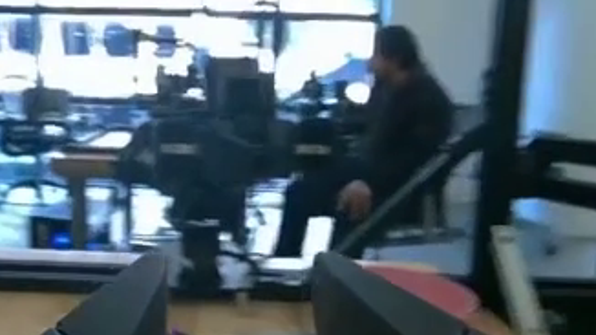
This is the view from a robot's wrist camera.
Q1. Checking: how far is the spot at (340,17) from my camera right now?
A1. around 4.56 m

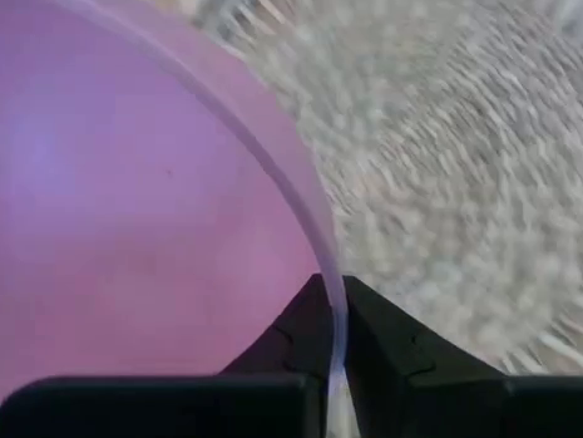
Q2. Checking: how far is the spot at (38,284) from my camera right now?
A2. around 0.15 m

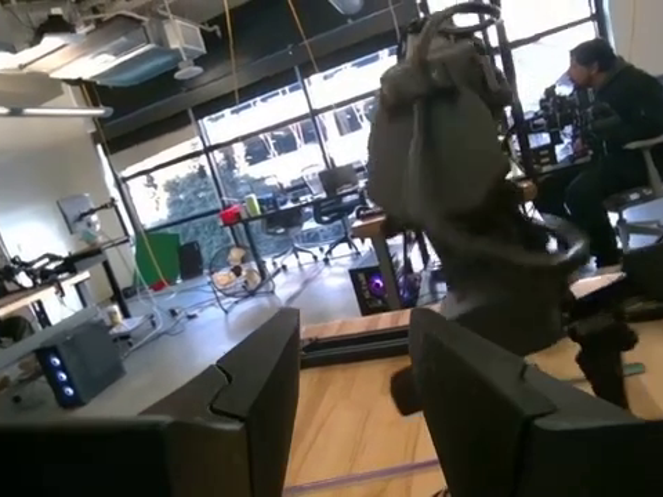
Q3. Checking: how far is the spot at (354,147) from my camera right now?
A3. around 4.74 m

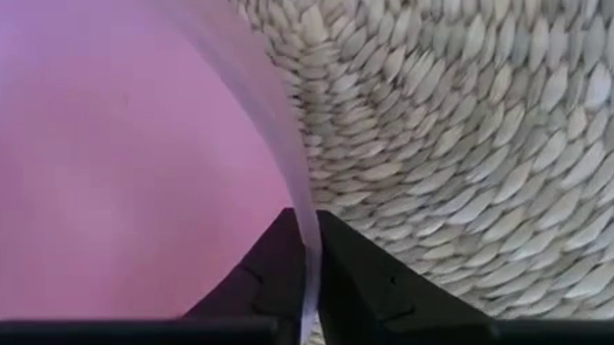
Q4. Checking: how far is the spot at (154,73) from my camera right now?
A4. around 0.12 m

